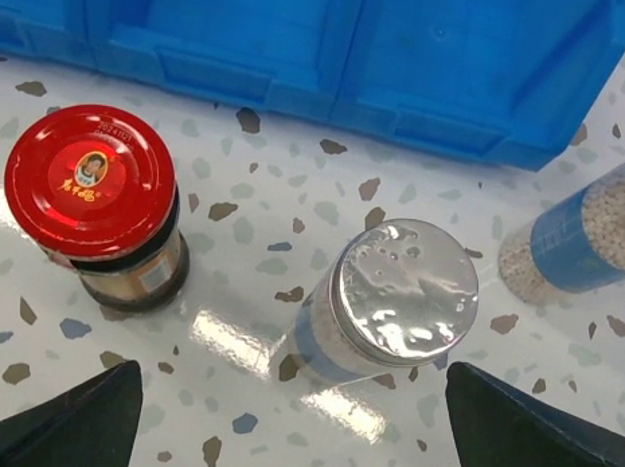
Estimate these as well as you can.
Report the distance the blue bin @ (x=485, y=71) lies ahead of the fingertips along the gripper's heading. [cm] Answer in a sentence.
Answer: The forward distance from the fingertips along the gripper's pointing direction to the blue bin @ (x=485, y=71) is 32.1 cm.
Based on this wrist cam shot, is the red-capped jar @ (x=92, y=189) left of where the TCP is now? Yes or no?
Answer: yes
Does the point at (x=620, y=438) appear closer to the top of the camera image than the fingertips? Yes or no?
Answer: No.
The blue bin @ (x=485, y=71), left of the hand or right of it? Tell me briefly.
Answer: The blue bin @ (x=485, y=71) is positioned to the gripper's right.
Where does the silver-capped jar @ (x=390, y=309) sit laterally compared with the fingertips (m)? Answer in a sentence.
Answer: Measured left/right from the fingertips, the silver-capped jar @ (x=390, y=309) sits 0.036 m right.
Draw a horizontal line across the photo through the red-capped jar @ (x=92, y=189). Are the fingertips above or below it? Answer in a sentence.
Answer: The fingertips appear below the red-capped jar @ (x=92, y=189) in the photo.
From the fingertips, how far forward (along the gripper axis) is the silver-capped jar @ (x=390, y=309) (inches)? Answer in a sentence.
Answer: The approach depth from the fingertips to the silver-capped jar @ (x=390, y=309) is about 1.8 in.
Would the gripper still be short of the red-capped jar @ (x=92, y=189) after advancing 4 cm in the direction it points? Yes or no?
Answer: yes
